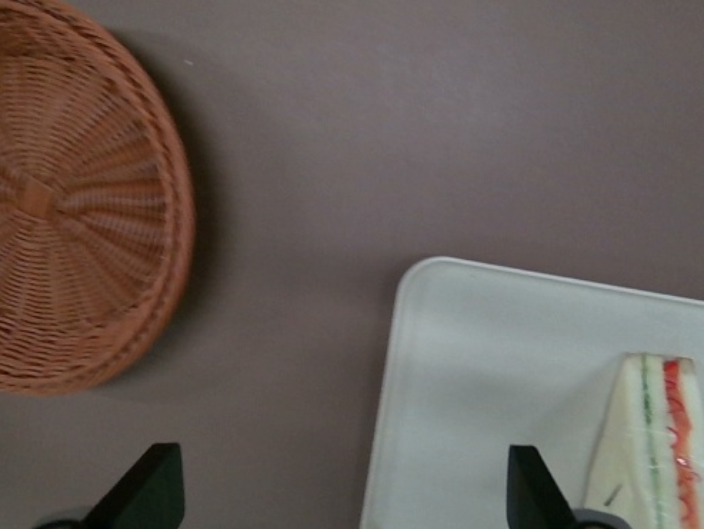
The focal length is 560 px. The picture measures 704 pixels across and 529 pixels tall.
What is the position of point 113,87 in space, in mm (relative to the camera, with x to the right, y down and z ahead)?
(-175, -130, 423)

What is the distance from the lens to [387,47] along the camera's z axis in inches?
15.50

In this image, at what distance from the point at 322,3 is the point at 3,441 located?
1.531ft

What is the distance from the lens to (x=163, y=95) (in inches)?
16.96

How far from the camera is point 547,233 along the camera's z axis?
1.286 ft

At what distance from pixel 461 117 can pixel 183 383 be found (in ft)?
1.013

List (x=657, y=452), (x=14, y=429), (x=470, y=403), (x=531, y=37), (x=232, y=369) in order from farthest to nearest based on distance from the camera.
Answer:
(x=14, y=429) → (x=232, y=369) → (x=470, y=403) → (x=531, y=37) → (x=657, y=452)

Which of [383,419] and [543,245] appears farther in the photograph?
[383,419]

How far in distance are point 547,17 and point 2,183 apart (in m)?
0.432

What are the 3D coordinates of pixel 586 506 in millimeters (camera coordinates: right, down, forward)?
(183, 189, 415)

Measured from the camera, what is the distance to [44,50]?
0.427 meters

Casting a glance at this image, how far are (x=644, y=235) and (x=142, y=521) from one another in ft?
1.204

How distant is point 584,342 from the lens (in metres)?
0.397

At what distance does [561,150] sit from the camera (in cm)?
38.1

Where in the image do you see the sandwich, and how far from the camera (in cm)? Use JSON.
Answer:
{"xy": [656, 449], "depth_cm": 34.5}

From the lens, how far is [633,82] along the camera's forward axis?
0.364 meters

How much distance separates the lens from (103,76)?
423 millimetres

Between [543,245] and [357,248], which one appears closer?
[543,245]
